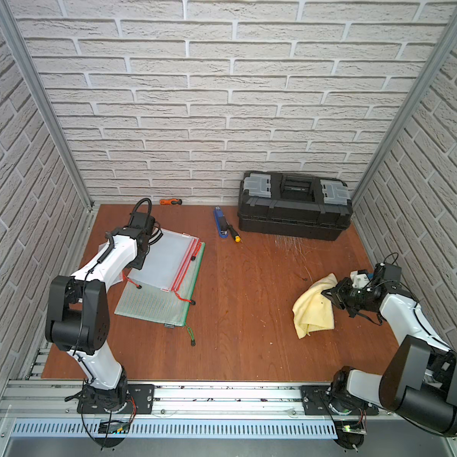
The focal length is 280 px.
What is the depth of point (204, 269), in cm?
102.5
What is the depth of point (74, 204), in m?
1.160
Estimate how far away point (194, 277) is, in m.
0.995
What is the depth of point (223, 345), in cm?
85.3
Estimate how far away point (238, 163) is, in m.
1.116
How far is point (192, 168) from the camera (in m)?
1.131
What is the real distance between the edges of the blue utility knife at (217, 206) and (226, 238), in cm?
14.4
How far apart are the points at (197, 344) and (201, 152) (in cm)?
69.4
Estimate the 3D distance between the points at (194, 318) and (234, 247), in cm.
32.5
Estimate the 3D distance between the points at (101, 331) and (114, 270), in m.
0.122
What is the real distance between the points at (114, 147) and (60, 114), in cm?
20.1
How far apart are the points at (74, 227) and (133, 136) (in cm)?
46.1
